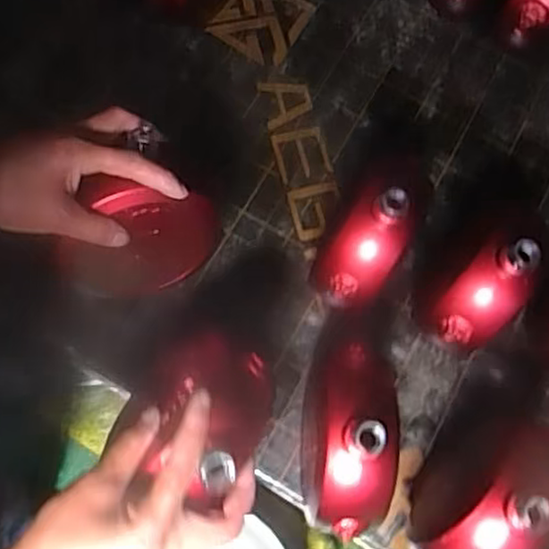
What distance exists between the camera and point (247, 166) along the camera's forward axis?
667mm

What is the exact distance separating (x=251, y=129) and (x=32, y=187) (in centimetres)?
29.6

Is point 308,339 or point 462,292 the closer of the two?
point 462,292

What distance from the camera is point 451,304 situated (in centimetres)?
54.8

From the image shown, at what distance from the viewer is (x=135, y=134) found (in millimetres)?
479

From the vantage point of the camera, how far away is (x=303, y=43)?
0.704 meters

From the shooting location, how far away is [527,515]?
0.482m

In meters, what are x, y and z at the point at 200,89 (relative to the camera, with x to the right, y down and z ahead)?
(-0.079, -0.198, 0.691)

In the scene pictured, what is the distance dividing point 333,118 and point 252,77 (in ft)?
0.323

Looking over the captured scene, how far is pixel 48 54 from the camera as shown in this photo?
0.719 metres

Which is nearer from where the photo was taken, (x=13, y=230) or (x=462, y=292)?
(x=13, y=230)

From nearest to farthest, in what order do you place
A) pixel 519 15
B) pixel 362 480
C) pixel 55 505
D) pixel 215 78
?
1. pixel 55 505
2. pixel 362 480
3. pixel 519 15
4. pixel 215 78

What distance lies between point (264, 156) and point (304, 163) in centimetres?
4.2

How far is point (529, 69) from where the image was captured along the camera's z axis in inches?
28.12

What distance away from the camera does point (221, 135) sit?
2.221ft

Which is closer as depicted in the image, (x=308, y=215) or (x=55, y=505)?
(x=55, y=505)

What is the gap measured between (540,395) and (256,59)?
442mm

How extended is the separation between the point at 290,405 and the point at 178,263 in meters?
0.181

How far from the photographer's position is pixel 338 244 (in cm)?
54.4

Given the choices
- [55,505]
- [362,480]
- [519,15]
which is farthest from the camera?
[519,15]

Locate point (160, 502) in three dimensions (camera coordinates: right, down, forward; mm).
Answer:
(-66, 130, 400)

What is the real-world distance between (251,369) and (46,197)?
182 millimetres

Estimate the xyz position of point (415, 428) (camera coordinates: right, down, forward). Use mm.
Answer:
(128, 138, 630)
